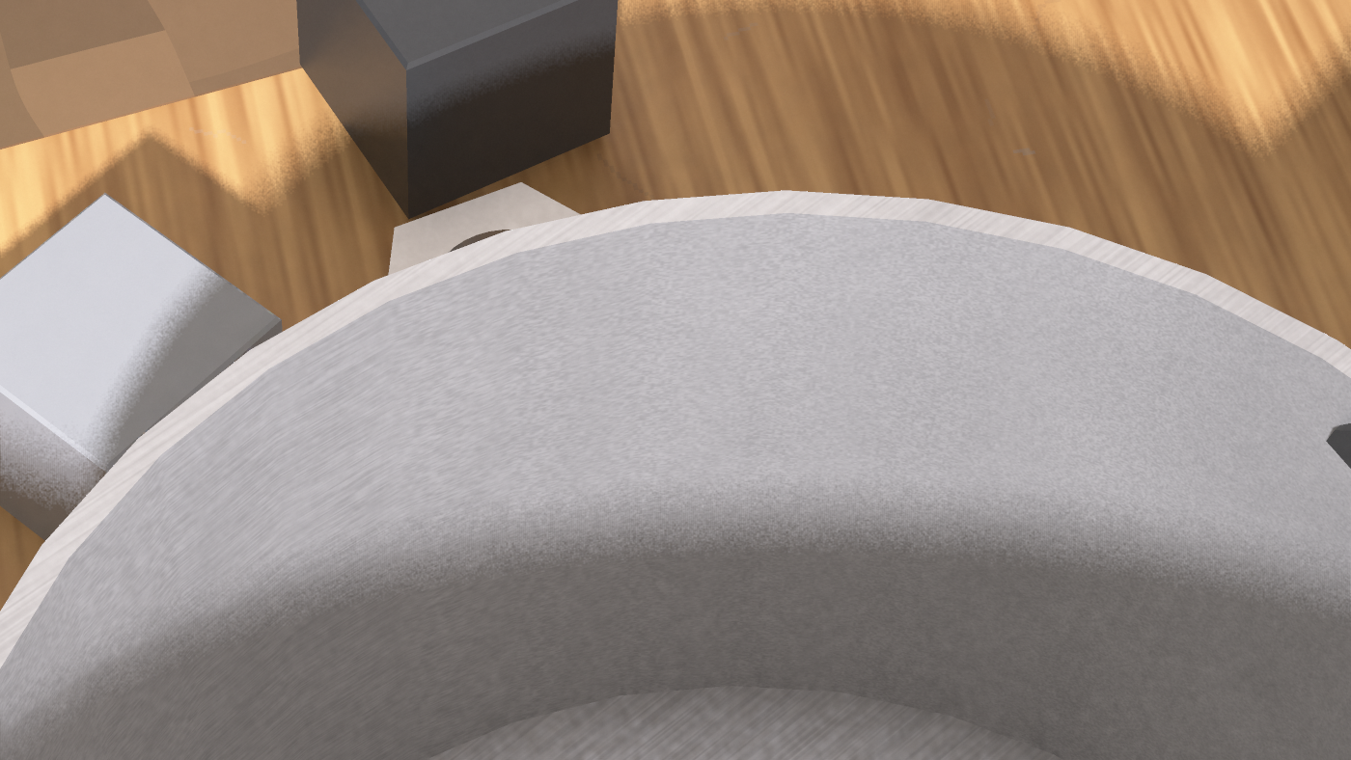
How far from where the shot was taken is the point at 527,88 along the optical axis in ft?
1.47

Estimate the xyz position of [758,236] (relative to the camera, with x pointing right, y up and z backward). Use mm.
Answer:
(9, 15, -343)

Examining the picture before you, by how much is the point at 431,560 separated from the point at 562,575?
0.02 meters

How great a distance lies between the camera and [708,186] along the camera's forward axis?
465 millimetres

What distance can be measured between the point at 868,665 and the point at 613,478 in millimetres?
52

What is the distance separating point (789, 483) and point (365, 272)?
0.317ft

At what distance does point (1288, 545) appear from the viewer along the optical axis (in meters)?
0.35

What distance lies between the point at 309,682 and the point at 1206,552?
101 millimetres

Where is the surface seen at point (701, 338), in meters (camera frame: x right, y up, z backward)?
(0.003, 0.005, -0.355)

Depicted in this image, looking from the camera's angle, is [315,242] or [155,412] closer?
[155,412]

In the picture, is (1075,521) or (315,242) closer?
(1075,521)

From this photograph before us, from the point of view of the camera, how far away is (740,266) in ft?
1.14

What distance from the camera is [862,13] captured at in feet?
1.59

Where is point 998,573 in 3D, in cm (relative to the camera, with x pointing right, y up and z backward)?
(3.8, -2.3, -38.6)

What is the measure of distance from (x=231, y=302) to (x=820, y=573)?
0.08 m

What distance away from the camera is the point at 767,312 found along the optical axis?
353 mm

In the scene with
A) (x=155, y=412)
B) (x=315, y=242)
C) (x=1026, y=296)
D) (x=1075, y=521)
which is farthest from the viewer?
(x=315, y=242)

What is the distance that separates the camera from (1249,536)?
1.178 feet

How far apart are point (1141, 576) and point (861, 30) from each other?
0.439ft

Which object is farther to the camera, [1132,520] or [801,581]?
[801,581]

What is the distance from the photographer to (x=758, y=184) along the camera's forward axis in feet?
1.53

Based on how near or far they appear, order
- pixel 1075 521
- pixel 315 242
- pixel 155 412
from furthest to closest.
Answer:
pixel 315 242, pixel 155 412, pixel 1075 521

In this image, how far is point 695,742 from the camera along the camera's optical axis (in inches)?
16.05
